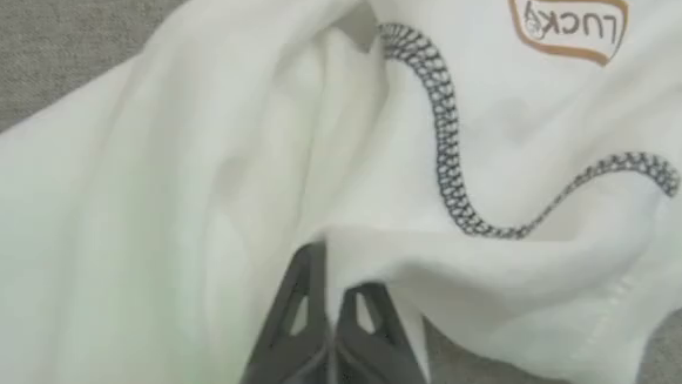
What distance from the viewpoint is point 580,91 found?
15.3 centimetres

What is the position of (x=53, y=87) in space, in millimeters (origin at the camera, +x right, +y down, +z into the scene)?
(-72, -26, 141)

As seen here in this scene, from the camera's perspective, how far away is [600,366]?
12.4cm

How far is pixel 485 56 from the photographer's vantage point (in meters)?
0.139

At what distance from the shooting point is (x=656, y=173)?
5.05 inches

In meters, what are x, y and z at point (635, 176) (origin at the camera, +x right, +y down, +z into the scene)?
(0.063, -0.003, 0.127)

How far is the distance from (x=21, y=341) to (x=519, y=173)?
4.65 inches

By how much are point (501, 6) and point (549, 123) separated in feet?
0.107

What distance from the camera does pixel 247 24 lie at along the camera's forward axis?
0.143m

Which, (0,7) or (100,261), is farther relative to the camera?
(0,7)

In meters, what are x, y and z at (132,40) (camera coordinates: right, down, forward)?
(-0.056, -0.040, 0.151)

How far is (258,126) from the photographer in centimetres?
13.7

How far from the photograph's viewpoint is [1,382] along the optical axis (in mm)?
116

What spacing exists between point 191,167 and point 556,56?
9.8 centimetres

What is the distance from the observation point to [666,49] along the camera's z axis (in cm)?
16.6

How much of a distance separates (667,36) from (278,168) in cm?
11.9

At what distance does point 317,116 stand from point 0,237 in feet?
0.253

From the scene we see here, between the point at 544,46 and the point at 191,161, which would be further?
the point at 544,46

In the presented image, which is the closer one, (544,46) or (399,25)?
(399,25)

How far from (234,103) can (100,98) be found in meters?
0.034

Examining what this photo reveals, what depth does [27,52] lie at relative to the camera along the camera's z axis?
0.144 metres
